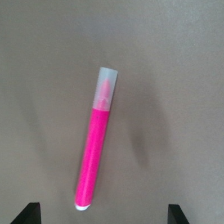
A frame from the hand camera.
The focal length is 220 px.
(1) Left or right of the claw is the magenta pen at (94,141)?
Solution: Left
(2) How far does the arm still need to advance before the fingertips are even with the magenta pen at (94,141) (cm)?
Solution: 3.5 cm
